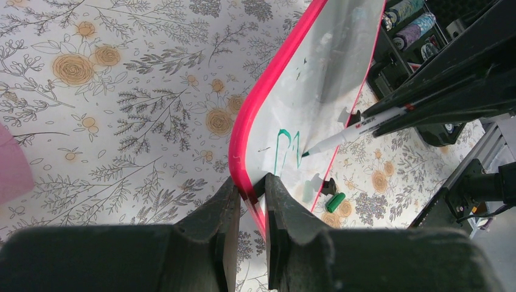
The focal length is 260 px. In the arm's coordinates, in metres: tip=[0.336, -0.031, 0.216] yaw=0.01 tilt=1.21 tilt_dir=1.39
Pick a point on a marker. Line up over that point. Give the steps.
Marker: pixel (364, 127)
Spot straight below the gripper: (185, 206)
Offset right in the picture ≈ 0.084 m
Offset up in the picture ≈ 0.045 m
Picture right, in the arm's axes = (cos(yaw), sin(yaw)) = (cos(0.01), sin(0.01)) = (1.000, 0.010)
Picture up, in the arm's axes = (-sin(yaw), cos(yaw)) = (-0.010, 1.000)
Move = offset right × picture right + offset up × picture up = 0.084 × (1.000, 0.010) + 0.045 × (-0.010, 1.000) = (0.084, 0.046) m
Target = tip + move = (0.336, -0.031) + (0.084, 0.046) = (0.420, 0.015) m
Distance to move = √(0.084² + 0.046²) = 0.096 m
Lined up already (within 0.02 m)? 0.096 ≥ 0.02, so no
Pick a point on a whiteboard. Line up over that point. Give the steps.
Whiteboard: pixel (310, 82)
Spot straight below the gripper: (185, 206)
Offset right in the picture ≈ 0.032 m
Offset up in the picture ≈ 0.064 m
Picture right, in the arm's axes = (cos(yaw), sin(yaw)) = (cos(0.01), sin(0.01)) = (1.000, 0.010)
Picture up, in the arm's axes = (-sin(yaw), cos(yaw)) = (-0.010, 1.000)
Move = offset right × picture right + offset up × picture up = 0.032 × (1.000, 0.010) + 0.064 × (-0.010, 1.000) = (0.031, 0.064) m
Target = tip + move = (0.336, -0.031) + (0.031, 0.064) = (0.367, 0.033) m
Distance to move = √(0.031² + 0.064²) = 0.071 m
Lined up already (within 0.02 m)? 0.071 ≥ 0.02, so no
